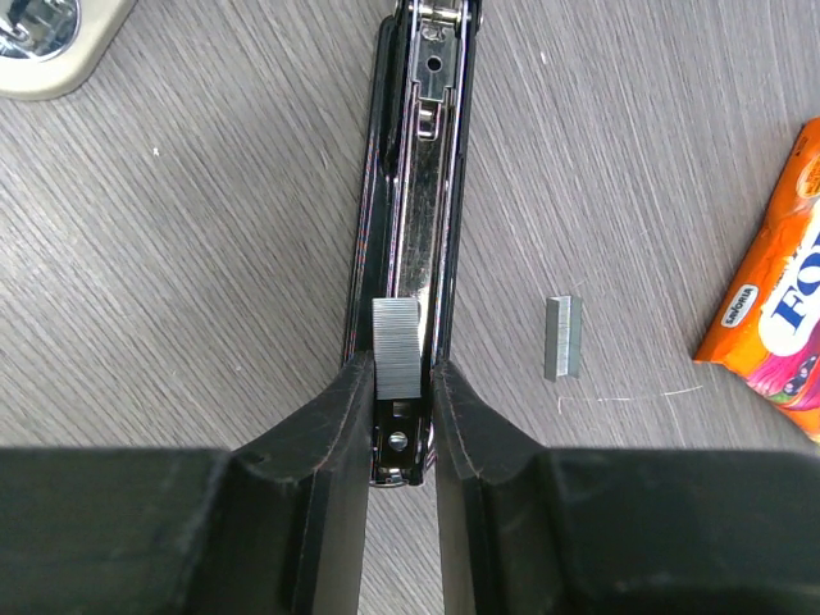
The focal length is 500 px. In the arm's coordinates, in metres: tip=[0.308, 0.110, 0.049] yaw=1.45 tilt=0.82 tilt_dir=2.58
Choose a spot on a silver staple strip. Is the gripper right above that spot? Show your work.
Silver staple strip: at (397, 351)
Spot straight below the gripper: (402, 367)
Gap right in the image ~ -0.005 m
Gap up in the image ~ 0.007 m
Image right, in the arm's axes = (cos(yaw), sin(yaw)) = (cos(1.45), sin(1.45)) = (0.121, 0.993)
Image up, in the arm's axes = (-sin(yaw), cos(yaw)) = (-0.993, 0.121)
Move = gap right * image right + gap up * image up = -0.005 * (0.121, 0.993) + 0.007 * (-0.993, 0.121) = (-0.008, -0.004) m
New position = tip + move = (0.308, 0.110) + (-0.008, -0.004) = (0.300, 0.106) m
Length of the move = sqrt((-0.008)**2 + (-0.004)**2) = 0.009 m
Lined up (within 0.02 m)? 0.009 < 0.02, so yes
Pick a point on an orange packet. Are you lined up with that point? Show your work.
Orange packet: at (764, 332)
Spot straight below the gripper: (402, 367)
Gap right in the image ~ 0.190 m
Gap up in the image ~ -0.005 m, ignoring height (the point only appears above the landing spot because of the viewpoint)
Image right, in the arm's axes = (cos(yaw), sin(yaw)) = (cos(1.45), sin(1.45)) = (0.121, 0.993)
Image up, in the arm's axes = (-sin(yaw), cos(yaw)) = (-0.993, 0.121)
Move = gap right * image right + gap up * image up = 0.190 * (0.121, 0.993) + (-0.005) * (-0.993, 0.121) = (0.028, 0.188) m
New position = tip + move = (0.308, 0.110) + (0.028, 0.188) = (0.336, 0.298) m
Length of the move = sqrt(0.028**2 + 0.188**2) = 0.190 m
Lined up (within 0.02 m)? 0.190 >= 0.02, so no
